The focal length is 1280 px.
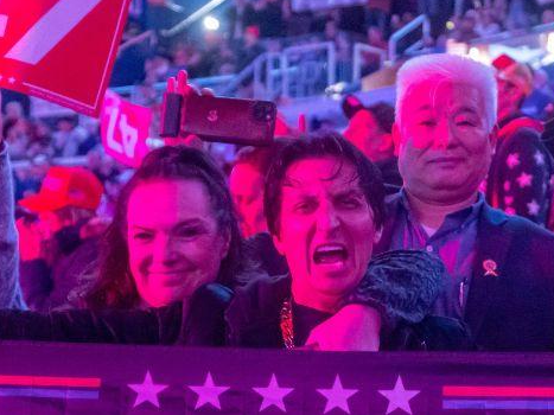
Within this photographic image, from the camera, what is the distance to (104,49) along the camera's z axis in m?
3.88

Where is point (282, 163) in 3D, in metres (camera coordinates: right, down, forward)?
(0.01, -0.10, 2.75)

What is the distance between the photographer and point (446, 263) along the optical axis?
306 cm

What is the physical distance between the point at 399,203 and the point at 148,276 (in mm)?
686

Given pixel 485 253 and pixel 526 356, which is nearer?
pixel 526 356

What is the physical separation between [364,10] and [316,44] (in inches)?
62.9

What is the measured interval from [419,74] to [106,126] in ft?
15.3

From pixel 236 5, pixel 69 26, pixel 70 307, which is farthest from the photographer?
pixel 236 5

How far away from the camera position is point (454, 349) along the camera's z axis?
2672mm

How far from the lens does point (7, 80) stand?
3.75m

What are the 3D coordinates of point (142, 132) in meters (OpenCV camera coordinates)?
(-0.80, -0.45, 7.64)

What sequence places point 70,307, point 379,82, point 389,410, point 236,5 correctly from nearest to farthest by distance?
point 389,410 < point 70,307 < point 379,82 < point 236,5

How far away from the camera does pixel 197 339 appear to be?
2767mm

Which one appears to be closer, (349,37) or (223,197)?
(223,197)

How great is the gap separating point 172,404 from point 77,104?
4.78 feet

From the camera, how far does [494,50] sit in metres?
15.5

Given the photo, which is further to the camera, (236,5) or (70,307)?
(236,5)

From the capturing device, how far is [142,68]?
2440cm

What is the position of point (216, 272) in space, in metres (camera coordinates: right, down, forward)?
(-0.14, 0.15, 2.98)

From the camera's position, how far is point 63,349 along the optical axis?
258cm

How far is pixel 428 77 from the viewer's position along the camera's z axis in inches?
126

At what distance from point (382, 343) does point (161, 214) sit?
626mm

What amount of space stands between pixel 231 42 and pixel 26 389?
21.3 metres
